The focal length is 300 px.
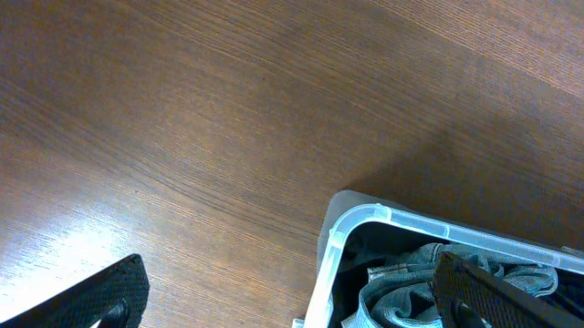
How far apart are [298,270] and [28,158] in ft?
1.09

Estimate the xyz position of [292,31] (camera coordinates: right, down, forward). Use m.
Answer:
(-0.001, -0.140, 0.310)

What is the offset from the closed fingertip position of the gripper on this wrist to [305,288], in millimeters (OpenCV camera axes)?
(15, 114, 258)

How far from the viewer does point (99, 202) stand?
339 mm

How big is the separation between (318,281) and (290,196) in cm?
13.8

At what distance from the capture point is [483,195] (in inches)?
13.20

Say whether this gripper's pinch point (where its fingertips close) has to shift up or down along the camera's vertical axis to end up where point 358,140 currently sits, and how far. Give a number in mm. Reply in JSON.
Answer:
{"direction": "up", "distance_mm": 60}

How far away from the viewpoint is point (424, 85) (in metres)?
0.32

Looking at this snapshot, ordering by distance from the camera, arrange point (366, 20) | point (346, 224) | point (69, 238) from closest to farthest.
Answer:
point (346, 224) → point (366, 20) → point (69, 238)

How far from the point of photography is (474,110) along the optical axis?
1.055 ft

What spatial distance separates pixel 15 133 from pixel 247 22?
0.29 metres

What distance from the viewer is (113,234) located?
344 millimetres

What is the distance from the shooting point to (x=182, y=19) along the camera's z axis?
0.31 meters

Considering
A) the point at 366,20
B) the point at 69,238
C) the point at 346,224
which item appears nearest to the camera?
the point at 346,224

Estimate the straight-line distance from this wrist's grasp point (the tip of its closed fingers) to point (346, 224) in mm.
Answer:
111

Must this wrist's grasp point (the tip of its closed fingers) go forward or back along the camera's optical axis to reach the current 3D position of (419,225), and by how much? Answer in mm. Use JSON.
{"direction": "forward", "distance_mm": 104}

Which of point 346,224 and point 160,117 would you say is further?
point 160,117

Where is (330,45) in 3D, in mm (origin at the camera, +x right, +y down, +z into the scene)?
(40, -127, 312)

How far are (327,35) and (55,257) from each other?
0.41 m

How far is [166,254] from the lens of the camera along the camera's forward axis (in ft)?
1.14

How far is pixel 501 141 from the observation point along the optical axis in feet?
1.07

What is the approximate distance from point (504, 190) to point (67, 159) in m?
0.50

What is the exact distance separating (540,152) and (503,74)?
0.10 meters

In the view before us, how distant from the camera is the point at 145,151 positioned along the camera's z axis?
0.33m

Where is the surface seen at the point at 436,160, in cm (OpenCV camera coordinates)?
(16.0, -0.4, 33.0)

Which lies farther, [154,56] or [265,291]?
[265,291]

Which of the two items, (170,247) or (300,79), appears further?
(170,247)
